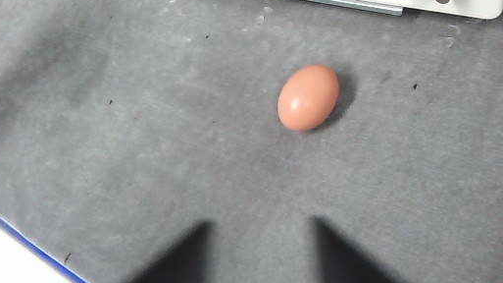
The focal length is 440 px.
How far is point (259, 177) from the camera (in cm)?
36.4
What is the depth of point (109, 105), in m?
0.463
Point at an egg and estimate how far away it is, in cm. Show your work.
Pixel: (310, 97)
Edges: (292, 130), (324, 65)
Apparent size = √((324 - 292)² + (130 - 65)²) = 72 px
True size ≈ 5.8 cm
Depth = focal length · true size / apparent size = 440 · 5.8 / 72 = 35.4 cm
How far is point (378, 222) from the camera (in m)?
0.314
